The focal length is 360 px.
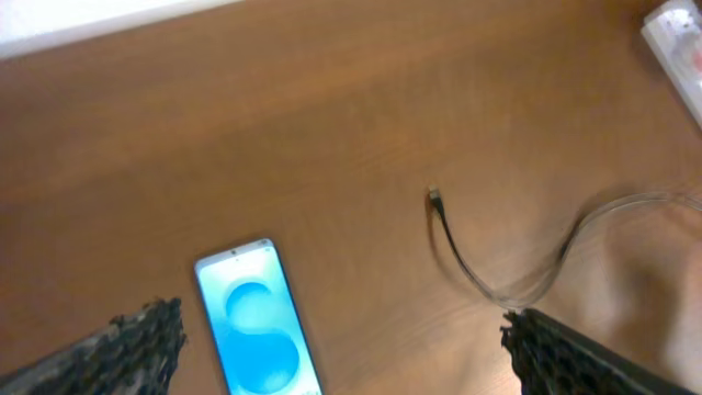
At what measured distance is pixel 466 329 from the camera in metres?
0.35

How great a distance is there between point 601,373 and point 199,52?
1.381 ft

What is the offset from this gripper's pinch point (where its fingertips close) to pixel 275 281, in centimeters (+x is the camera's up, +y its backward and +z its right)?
(-4.3, -23.5, -6.9)

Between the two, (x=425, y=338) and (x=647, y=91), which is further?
(x=647, y=91)

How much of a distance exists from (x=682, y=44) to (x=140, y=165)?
0.66m

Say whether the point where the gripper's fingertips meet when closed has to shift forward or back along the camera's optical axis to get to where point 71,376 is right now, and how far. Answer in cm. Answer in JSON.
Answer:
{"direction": "back", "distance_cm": 3.2}

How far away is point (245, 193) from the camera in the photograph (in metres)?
0.35

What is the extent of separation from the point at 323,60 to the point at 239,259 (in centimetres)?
23.3

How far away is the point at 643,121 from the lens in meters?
0.45

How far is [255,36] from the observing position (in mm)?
393

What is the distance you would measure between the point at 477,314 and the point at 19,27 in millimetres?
519

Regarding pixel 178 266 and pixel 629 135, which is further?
pixel 629 135

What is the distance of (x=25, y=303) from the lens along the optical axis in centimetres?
30.0

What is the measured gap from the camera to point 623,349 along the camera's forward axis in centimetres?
37.5

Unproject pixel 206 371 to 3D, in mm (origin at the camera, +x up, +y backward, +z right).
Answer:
(-151, -309, -127)

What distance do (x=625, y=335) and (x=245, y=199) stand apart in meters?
0.43

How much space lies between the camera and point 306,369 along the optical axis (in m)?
0.32

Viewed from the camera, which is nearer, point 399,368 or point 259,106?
point 399,368

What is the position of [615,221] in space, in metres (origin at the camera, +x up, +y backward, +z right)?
(-0.026, -0.410, 0.307)

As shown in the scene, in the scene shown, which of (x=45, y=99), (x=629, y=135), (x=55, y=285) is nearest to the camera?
(x=55, y=285)

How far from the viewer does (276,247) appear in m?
0.34

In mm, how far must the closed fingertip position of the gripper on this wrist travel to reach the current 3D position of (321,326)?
254

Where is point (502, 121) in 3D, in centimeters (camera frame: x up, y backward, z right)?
(9.1, -41.8, 17.8)

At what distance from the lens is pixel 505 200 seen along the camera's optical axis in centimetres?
39.4

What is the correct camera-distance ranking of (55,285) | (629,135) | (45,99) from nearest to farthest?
(55,285) < (45,99) < (629,135)

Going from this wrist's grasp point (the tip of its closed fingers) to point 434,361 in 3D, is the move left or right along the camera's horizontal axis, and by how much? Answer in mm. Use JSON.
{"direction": "right", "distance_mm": 81}

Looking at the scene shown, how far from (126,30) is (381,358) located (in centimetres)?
42.3
